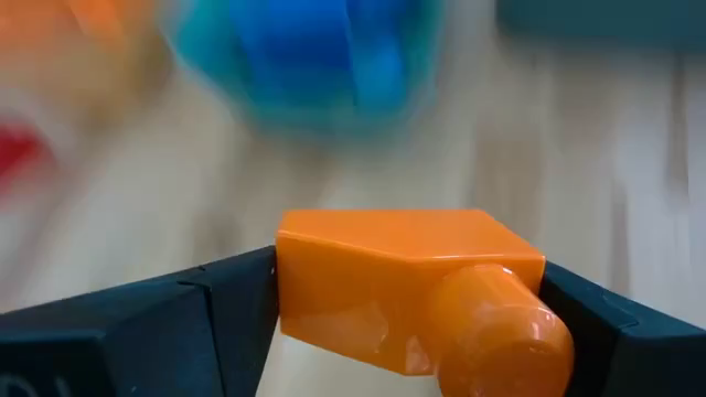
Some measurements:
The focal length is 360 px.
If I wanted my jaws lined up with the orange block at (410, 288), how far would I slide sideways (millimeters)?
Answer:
Right: 2 mm
